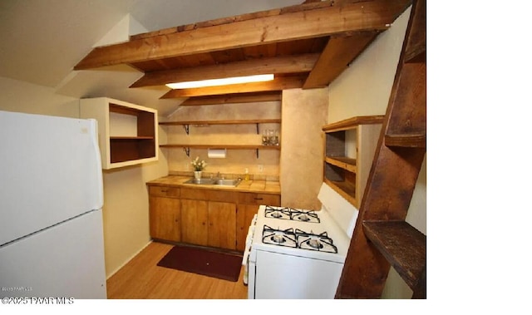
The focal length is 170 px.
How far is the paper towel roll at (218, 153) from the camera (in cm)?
275.4
